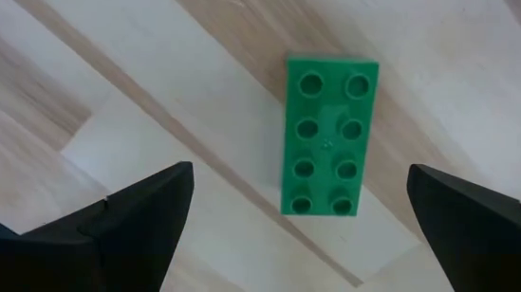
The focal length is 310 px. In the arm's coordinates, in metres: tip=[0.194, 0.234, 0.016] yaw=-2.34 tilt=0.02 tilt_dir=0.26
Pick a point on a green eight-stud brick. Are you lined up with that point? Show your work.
Green eight-stud brick: at (328, 136)
Going straight down, the gripper lands at: (302, 165)
Offset right in the image ≈ 0.009 m
Offset up in the image ≈ 0.011 m
Image right, in the arm's axes = (cos(yaw), sin(yaw)) = (cos(-2.34), sin(-2.34)) = (-0.696, -0.718)
Image up, in the arm's axes = (-sin(yaw), cos(yaw)) = (0.718, -0.696)
Move = offset right × image right + offset up × image up = 0.009 × (-0.696, -0.718) + 0.011 × (0.718, -0.696) = (0.002, -0.014) m
Target = tip + move = (0.194, 0.234) + (0.002, -0.014) = (0.196, 0.220) m
Distance to move = √(0.002² + (-0.014)²) = 0.014 m
Lined up (within 0.02 m)? 0.014 < 0.02, so yes
